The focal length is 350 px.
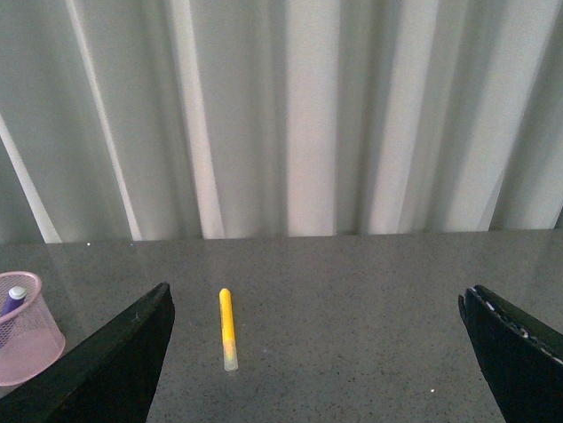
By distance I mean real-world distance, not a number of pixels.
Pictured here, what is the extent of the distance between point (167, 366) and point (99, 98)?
0.388m

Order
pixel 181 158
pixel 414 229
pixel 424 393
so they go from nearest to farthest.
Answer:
1. pixel 424 393
2. pixel 181 158
3. pixel 414 229

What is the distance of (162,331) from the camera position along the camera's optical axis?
0.093 meters

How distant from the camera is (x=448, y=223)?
0.702 m

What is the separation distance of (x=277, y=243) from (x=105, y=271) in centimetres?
29.7

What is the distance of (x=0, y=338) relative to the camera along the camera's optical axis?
1.169 ft

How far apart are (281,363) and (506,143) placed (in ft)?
1.675

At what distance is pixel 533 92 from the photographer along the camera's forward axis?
0.561 metres

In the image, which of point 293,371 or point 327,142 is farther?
point 327,142

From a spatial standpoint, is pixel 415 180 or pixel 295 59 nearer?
pixel 295 59

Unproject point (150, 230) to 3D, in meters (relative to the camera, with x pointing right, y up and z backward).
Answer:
(-0.247, -0.036, -0.666)

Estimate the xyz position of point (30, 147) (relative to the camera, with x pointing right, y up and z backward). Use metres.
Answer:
(-0.402, 0.102, -0.564)

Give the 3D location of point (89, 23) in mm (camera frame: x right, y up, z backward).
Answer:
(-257, 251, -472)

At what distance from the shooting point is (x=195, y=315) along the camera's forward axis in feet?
1.606

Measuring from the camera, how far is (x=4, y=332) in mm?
359

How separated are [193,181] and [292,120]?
20.9 centimetres

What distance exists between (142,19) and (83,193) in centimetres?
32.9

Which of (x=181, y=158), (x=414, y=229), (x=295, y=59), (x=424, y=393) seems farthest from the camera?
(x=414, y=229)

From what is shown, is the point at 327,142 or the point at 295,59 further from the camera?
the point at 327,142

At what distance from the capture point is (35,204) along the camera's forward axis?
0.613 metres

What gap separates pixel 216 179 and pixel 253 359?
306 mm

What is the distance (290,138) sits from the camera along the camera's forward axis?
1.951ft

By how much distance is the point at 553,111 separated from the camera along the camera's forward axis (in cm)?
59.3
